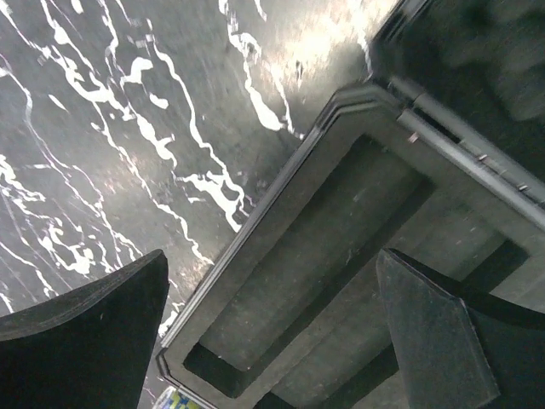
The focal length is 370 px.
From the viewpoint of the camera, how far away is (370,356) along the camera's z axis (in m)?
0.212

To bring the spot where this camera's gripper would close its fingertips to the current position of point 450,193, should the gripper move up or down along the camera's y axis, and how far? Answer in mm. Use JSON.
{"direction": "up", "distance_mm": 25}

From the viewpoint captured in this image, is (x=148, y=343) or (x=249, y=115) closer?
(x=148, y=343)

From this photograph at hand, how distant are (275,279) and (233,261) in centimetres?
3.4

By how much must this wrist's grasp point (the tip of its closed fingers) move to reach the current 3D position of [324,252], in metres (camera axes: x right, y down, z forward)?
(0.027, 0.005, 0.046)

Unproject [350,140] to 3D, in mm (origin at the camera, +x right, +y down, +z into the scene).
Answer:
(33, -27, 154)

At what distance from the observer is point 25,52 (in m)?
0.224

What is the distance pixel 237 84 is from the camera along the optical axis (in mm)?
207

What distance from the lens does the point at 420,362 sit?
104mm

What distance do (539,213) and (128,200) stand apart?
22.9cm

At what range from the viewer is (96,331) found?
0.089 metres

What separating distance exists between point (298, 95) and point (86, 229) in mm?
177

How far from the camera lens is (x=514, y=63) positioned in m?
0.131

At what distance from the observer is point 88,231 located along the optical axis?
0.866 ft

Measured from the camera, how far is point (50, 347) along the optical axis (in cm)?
7.1

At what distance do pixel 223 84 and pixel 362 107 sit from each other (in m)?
0.091

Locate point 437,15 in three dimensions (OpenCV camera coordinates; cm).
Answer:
(5.9, -6.7, 13.0)

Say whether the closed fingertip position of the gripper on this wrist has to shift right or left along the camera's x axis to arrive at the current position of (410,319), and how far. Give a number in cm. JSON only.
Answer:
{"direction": "right", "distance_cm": 4.1}

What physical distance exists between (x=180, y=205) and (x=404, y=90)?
156mm

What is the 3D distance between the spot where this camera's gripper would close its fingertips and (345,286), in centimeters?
5.7

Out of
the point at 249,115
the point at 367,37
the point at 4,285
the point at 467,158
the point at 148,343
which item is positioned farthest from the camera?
the point at 4,285

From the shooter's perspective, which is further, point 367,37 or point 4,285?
point 4,285

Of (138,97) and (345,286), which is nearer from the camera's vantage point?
(345,286)

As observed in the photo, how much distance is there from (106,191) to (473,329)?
0.233m

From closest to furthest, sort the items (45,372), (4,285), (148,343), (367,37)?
(45,372), (148,343), (367,37), (4,285)

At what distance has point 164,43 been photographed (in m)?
0.206

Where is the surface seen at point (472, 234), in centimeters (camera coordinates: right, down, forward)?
(9.7, 1.5, 17.7)
